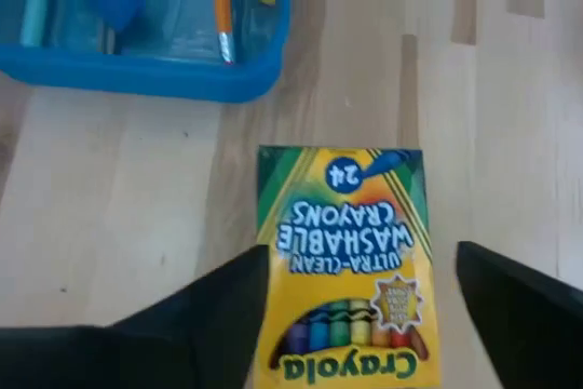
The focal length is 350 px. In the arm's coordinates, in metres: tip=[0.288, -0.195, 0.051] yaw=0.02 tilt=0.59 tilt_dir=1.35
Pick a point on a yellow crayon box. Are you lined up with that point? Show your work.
Yellow crayon box: pixel (343, 265)
Where the gripper would land: (346, 262)
Error right in the picture: about -0.001 m
Error up in the picture: about -0.001 m
Picture right, in the arm's axes = (cos(yaw), sin(yaw)) = (cos(0.02), sin(0.02)) = (1.000, 0.020)
Picture up, in the arm's axes = (-sin(yaw), cos(yaw)) = (-0.020, 1.000)
Move = error right * picture right + error up * picture up = -0.001 * (1.000, 0.020) + (-0.001) * (-0.020, 1.000) = (-0.001, -0.001) m
Goal = tip + move = (0.288, -0.195) + (-0.001, -0.001) = (0.287, -0.196) m
Distance to move = sqrt((-0.001)^2 + (-0.001)^2) = 0.001 m
Lined up (within 0.02 m)? 0.001 < 0.02, so yes
